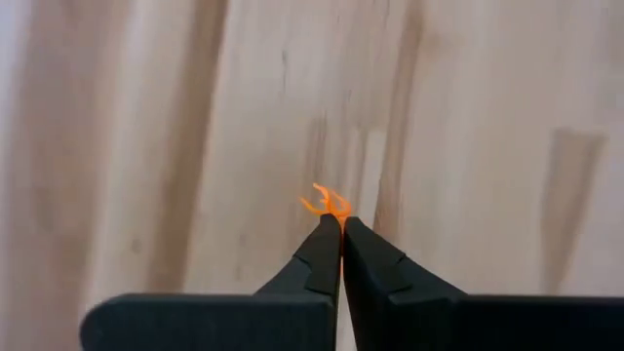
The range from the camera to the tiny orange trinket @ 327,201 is 16.2 centimetres.
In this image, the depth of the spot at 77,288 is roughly 14.7 centimetres.
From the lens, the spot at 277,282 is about 6.3 centimetres away.
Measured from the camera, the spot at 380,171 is 16.5 centimetres away.
